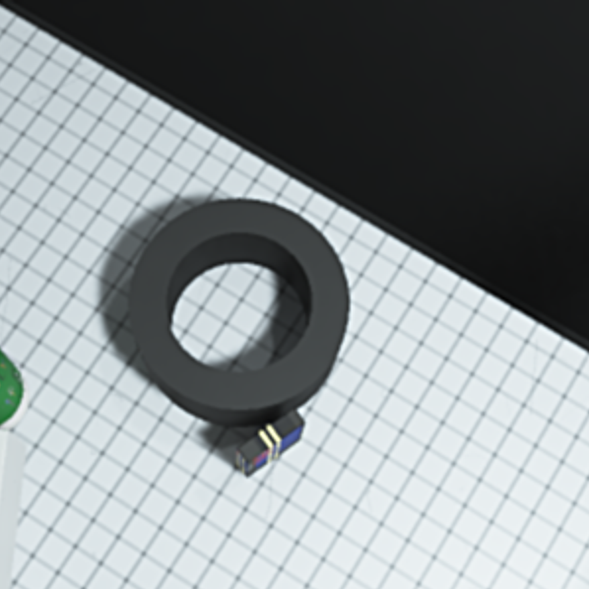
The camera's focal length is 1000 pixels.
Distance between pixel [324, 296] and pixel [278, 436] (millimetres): 79 mm
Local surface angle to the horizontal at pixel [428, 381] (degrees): 0 degrees
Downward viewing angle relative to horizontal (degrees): 71 degrees
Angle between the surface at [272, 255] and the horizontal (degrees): 90 degrees
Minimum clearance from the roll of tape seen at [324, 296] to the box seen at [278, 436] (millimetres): 6 mm
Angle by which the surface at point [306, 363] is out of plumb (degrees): 90 degrees
